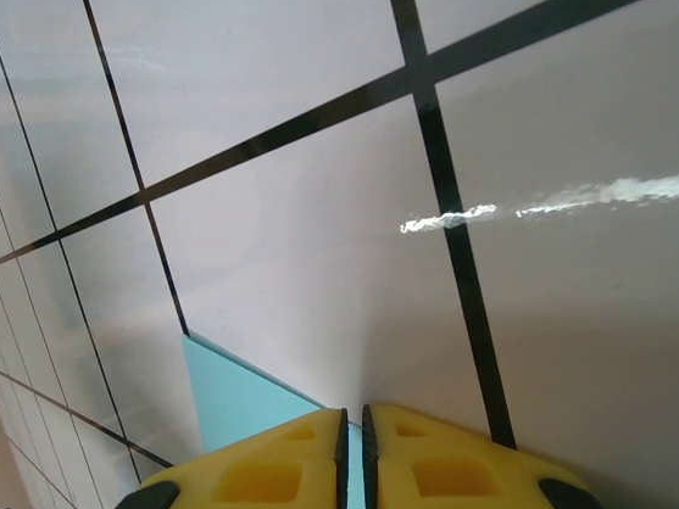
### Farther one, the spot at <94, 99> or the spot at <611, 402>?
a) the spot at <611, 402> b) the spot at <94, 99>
b

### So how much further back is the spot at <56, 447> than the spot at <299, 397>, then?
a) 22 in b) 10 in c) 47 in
b

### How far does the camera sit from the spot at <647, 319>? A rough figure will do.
2 in

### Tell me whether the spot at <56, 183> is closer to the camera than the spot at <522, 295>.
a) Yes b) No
b

